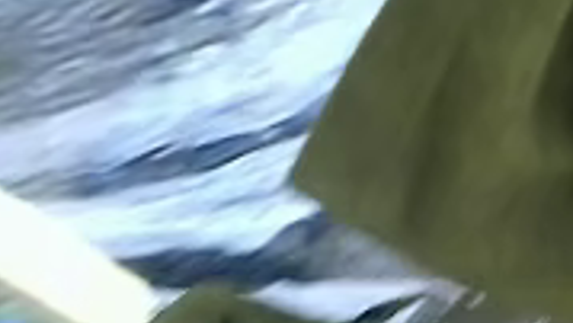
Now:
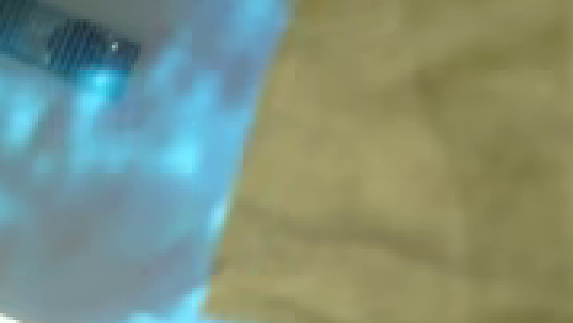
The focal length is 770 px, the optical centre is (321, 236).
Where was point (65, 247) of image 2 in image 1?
out of view
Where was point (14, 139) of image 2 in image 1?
out of view
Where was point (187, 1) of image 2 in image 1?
out of view
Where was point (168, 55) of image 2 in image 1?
out of view
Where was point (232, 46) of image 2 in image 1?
out of view
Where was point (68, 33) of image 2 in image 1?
out of view
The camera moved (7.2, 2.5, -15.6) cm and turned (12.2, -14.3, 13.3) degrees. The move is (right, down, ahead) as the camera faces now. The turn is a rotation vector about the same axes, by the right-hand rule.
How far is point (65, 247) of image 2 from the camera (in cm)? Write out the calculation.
Match in image 1: out of view, so can't triangulate
Depth by eye ≈ 37.2 cm
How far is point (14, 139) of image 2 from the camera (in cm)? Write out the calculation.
Match in image 1: out of view, so can't triangulate
Depth by eye ≈ 36.8 cm
